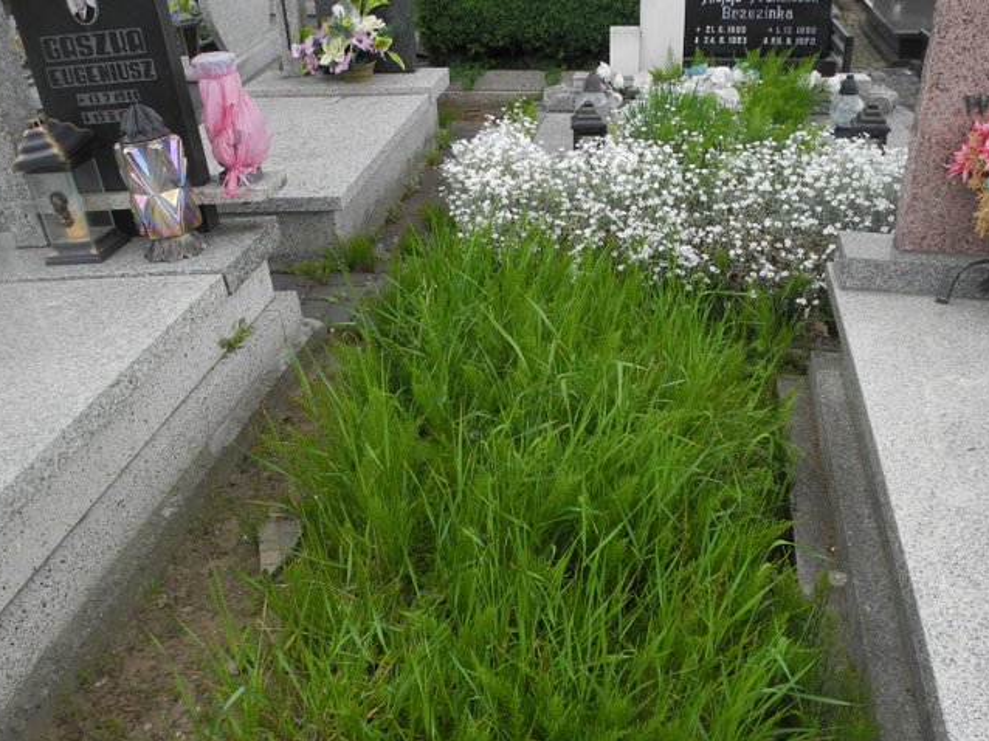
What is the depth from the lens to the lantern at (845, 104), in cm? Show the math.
Edges: (858, 81), (835, 134)
Physical size across the view ≈ 22.8 cm
Size in pixels = sqrt((858 - 835)^2 + (134 - 81)^2) = 58 px
Focal length ≈ 1000 px
Depth = focal length * physical size / size in pixels = 1000 * 22.8 / 58 = 393.1 cm
